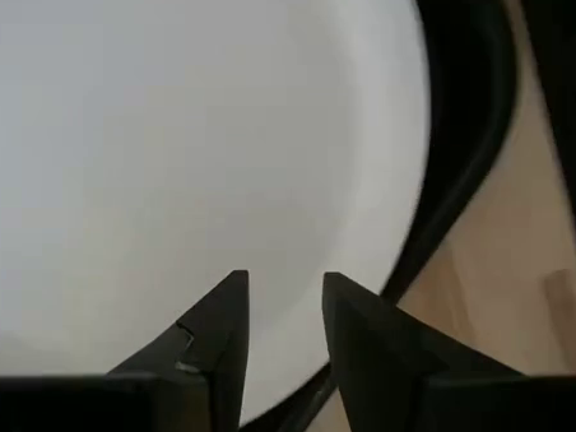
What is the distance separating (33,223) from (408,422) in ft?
0.609

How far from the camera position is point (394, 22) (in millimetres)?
212

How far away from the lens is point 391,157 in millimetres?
214

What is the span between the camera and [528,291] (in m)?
0.235

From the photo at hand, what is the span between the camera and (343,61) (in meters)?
0.210

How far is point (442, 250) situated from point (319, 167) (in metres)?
0.078

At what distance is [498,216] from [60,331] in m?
0.230

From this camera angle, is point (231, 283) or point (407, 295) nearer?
point (231, 283)

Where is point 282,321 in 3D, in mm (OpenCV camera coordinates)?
(-3, 52, 203)

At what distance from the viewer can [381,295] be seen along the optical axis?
20.7 cm

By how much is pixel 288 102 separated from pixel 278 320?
10.8cm

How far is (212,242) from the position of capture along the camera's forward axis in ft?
0.659

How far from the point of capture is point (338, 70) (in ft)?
0.686

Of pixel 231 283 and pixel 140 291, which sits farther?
pixel 140 291

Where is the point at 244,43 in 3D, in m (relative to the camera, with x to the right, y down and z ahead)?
(-0.022, -0.084, 0.199)

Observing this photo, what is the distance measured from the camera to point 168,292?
19.6 centimetres

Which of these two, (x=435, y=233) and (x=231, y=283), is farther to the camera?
(x=435, y=233)

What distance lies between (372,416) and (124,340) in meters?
0.152

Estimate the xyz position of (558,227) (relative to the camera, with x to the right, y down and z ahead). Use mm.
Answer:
(146, 6, 237)

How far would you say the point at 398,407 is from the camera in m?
0.066
